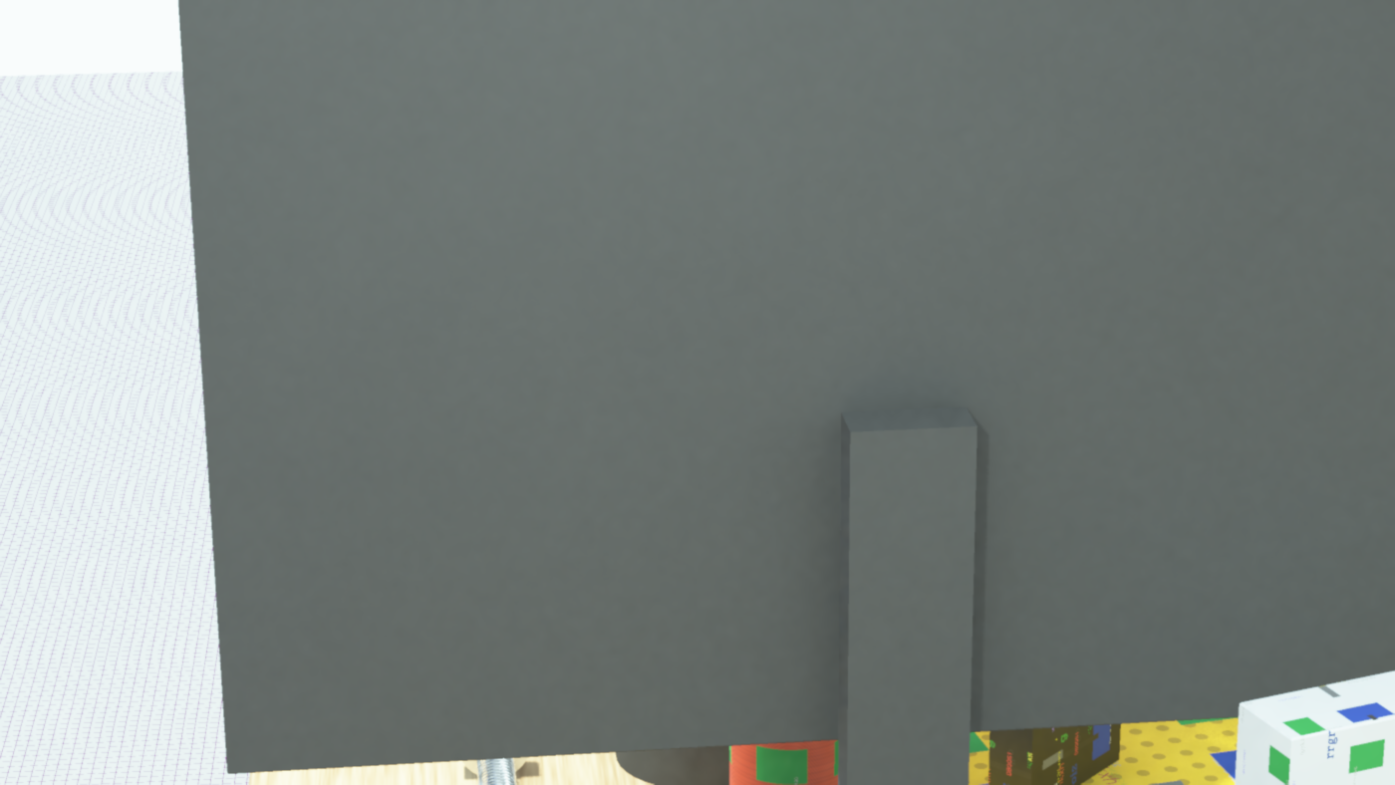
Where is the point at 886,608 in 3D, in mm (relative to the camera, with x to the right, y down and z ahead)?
(82, 94, 1356)

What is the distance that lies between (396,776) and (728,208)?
46.8 cm

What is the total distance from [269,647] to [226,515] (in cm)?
6.4

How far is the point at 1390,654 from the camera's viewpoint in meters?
1.422

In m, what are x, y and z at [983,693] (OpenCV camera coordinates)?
(0.129, 0.136, 1.405)

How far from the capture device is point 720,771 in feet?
5.343

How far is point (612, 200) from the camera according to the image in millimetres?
1309

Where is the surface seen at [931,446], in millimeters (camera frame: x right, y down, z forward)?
(100, 23, 1334)

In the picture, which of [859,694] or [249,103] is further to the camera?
[859,694]

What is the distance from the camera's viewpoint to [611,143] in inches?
51.22

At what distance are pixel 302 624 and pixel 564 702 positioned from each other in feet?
0.400

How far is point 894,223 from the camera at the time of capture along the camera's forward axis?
4.352ft

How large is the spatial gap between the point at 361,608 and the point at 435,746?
0.246ft

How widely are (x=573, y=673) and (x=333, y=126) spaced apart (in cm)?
27.0

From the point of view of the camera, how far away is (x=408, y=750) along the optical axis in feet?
4.535

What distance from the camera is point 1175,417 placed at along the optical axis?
1.371 metres

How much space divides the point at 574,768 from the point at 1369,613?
453 millimetres

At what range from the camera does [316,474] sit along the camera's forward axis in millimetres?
1335

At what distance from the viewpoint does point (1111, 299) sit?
1349 millimetres
